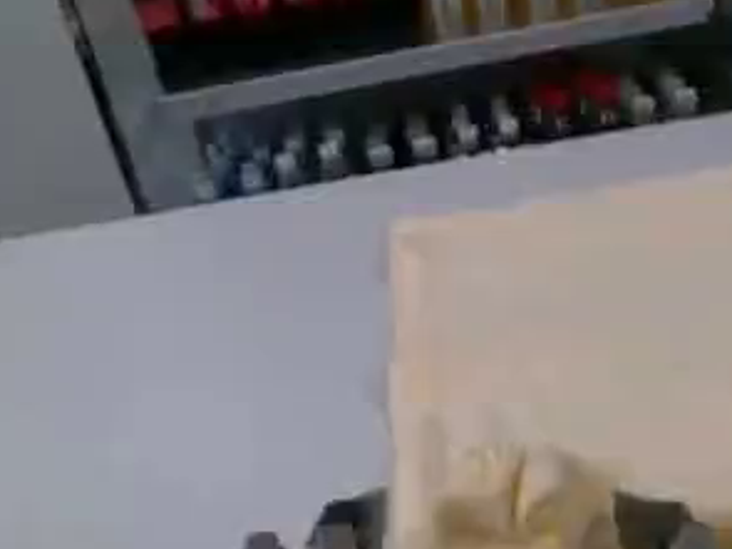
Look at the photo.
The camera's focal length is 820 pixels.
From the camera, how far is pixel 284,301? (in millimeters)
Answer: 441 millimeters
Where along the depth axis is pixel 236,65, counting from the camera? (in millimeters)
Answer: 1303 millimeters
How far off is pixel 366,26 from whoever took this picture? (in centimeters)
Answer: 129.0 centimeters
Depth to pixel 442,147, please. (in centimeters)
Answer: 135.8 centimeters
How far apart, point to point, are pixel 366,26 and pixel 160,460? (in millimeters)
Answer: 1062 millimeters
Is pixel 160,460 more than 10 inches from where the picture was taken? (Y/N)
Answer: Y
